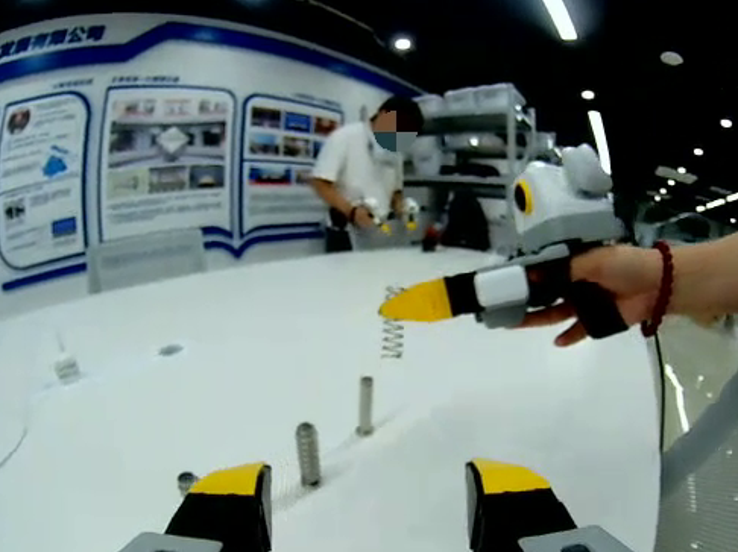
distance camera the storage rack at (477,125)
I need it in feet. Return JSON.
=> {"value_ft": 8.0}
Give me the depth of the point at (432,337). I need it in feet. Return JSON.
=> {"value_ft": 1.7}
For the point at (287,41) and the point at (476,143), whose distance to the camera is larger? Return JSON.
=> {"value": "point at (476,143)"}
